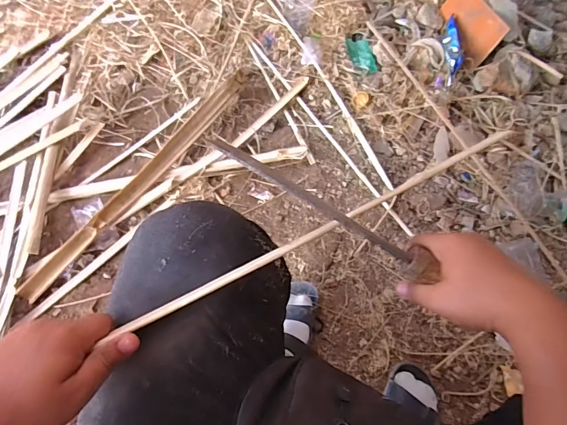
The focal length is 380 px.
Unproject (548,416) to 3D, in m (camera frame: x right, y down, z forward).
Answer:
(0.188, 0.145, 0.254)

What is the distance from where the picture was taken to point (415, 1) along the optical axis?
1042 millimetres

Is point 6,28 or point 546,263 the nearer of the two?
point 546,263

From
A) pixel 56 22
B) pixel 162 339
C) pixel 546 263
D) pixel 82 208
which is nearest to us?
pixel 162 339

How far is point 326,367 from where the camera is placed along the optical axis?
1.223 feet

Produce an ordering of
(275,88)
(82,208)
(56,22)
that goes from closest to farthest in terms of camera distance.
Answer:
(82,208), (275,88), (56,22)

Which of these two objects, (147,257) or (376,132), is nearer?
(147,257)

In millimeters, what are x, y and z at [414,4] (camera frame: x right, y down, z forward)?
(354, -559, 1033)

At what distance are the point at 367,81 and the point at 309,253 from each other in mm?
467

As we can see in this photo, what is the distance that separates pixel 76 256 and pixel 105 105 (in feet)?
1.35

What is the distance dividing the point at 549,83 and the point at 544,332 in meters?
0.91

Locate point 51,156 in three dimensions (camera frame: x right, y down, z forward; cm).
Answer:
(-53.7, -12.9, 95.0)

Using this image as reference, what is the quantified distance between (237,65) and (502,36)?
0.66 metres

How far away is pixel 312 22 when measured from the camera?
1.04m

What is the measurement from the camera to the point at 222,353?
1.196 feet

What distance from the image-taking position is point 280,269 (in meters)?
0.43

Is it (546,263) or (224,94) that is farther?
(224,94)

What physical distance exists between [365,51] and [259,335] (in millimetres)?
836

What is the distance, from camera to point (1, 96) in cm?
107.7

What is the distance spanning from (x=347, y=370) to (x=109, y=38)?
1.02 metres

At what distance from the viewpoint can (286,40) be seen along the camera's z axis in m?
1.04

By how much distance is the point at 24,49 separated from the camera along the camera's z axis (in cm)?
109.4

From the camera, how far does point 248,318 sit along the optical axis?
386 millimetres
